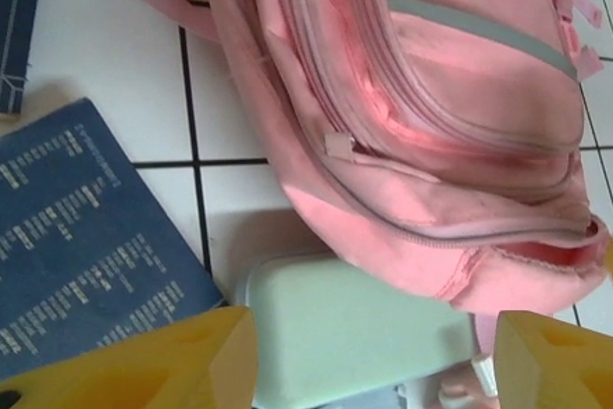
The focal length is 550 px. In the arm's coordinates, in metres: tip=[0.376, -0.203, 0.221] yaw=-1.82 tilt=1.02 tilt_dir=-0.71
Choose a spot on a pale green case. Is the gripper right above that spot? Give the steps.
Pale green case: pixel (344, 334)
Where the gripper would land: (104, 354)
Error right in the picture ≈ 0.101 m
Error up in the picture ≈ 0.011 m
Picture right, in the arm's axes = (cos(yaw), sin(yaw)) = (cos(-1.82), sin(-1.82)) = (-0.247, -0.969)
Picture up, in the arm's axes = (-sin(yaw), cos(yaw)) = (0.969, -0.247)
Move = error right * picture right + error up * picture up = 0.101 * (-0.247, -0.969) + 0.011 * (0.969, -0.247) = (-0.014, -0.101) m
Goal = tip + move = (0.376, -0.203) + (-0.014, -0.101) = (0.362, -0.304) m
Distance to move = sqrt((-0.014)^2 + (-0.101)^2) = 0.102 m
Lined up (within 0.02 m)? 0.102 >= 0.02, so no
